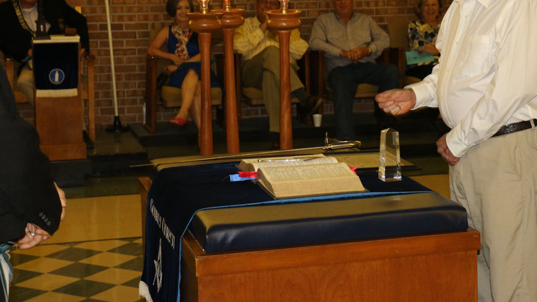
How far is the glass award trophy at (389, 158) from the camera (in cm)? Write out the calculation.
Edges: (389, 128), (389, 181)
Real size ≈ 18.0 cm
Size in the image = 181 − 128 = 53 px
Focal length ≈ 740 px
Depth = focal length × real size ÷ size in the image = 740 × 18.0 ÷ 53 = 251.3 cm
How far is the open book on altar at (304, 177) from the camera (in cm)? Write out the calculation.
Edges: (260, 184), (358, 176)
Real size ≈ 30.0 cm
Size in the image = √((358 − 260)² + (184 − 176)²) = 98 px
Depth = focal length × real size ÷ size in the image = 740 × 30.0 ÷ 98 = 226.5 cm
